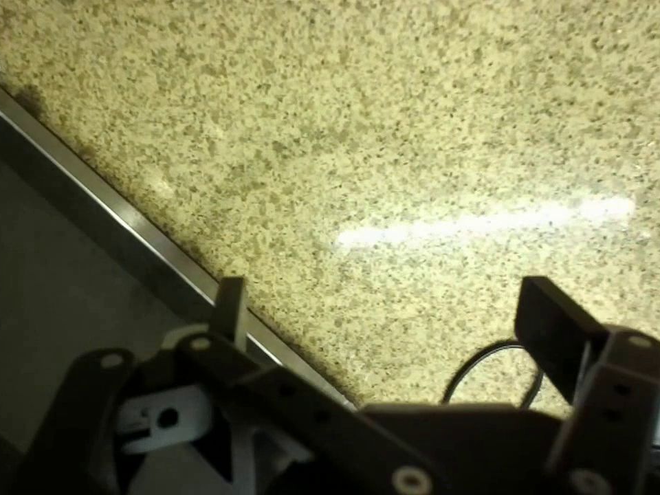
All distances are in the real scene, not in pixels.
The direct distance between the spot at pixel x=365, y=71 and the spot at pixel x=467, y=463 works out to 12.3in.
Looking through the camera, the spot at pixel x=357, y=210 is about 15.1in away.
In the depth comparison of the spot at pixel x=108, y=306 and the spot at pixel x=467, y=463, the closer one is the spot at pixel x=467, y=463.
